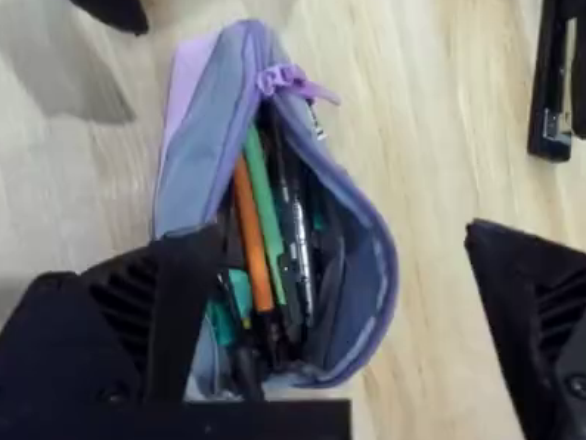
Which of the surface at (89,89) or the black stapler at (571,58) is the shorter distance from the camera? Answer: The surface at (89,89).
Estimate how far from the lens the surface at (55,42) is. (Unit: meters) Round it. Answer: 0.32 m, roughly.
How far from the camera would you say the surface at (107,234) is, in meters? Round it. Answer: I'd say 0.32 m.
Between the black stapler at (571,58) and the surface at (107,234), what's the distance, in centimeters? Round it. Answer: About 39 cm.
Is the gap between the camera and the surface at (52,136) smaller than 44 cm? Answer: yes
